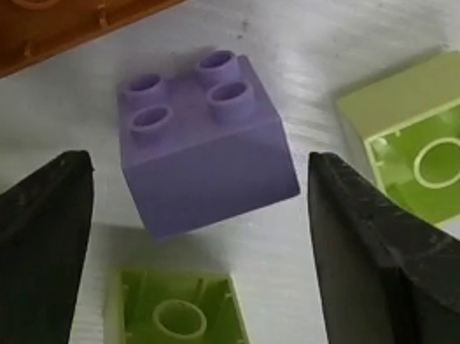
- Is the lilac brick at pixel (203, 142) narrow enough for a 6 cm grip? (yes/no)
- Yes.
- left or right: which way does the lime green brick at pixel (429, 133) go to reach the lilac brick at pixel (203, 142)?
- Left.
